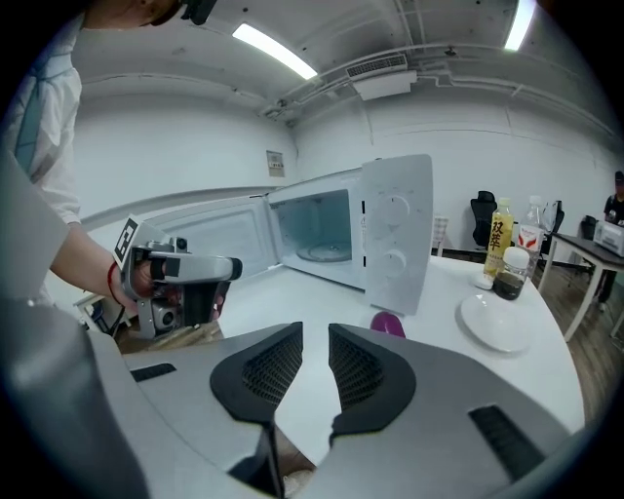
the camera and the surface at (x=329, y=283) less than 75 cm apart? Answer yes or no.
yes
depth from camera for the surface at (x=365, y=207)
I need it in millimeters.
Looks like 211 mm.
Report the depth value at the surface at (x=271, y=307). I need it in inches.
About 12.0 in.
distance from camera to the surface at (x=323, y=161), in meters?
The depth is 2.821 m.
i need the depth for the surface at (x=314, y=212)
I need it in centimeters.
Its depth is about 60.0 cm.
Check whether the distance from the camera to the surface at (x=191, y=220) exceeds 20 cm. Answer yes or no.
yes
